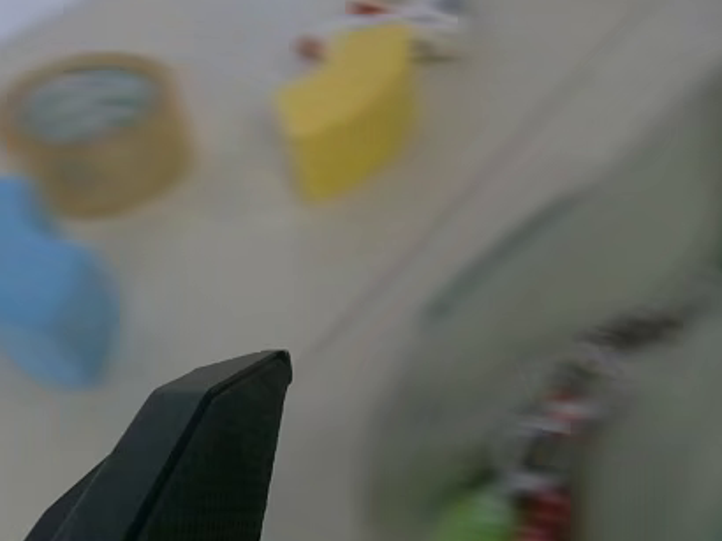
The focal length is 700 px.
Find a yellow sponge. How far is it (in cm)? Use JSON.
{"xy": [346, 117], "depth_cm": 38.6}
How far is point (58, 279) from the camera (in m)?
0.313
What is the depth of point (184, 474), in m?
0.067
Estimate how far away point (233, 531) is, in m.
0.079
